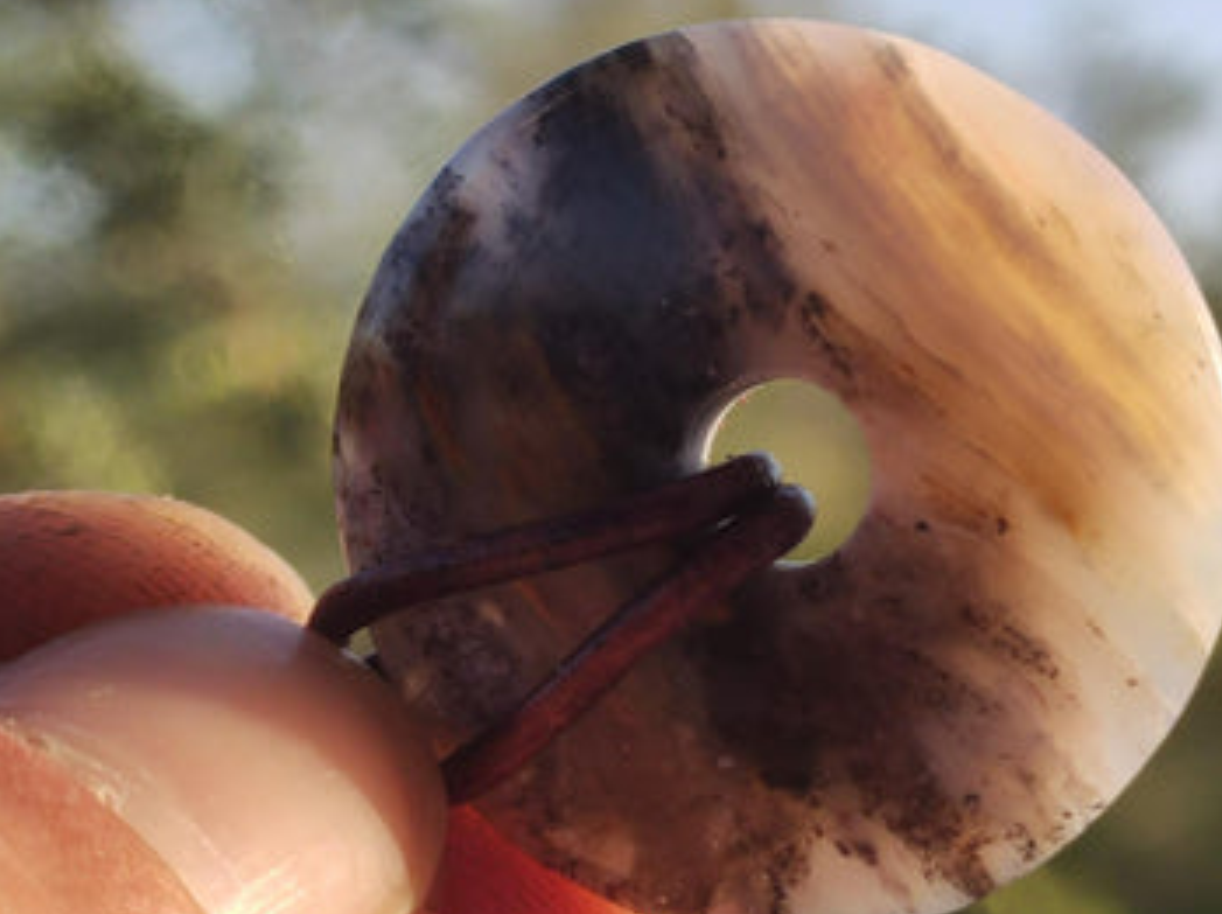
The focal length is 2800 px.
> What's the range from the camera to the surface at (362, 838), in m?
0.119
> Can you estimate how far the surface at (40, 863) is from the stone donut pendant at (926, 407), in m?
0.041
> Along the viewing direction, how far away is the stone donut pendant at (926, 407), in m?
0.121
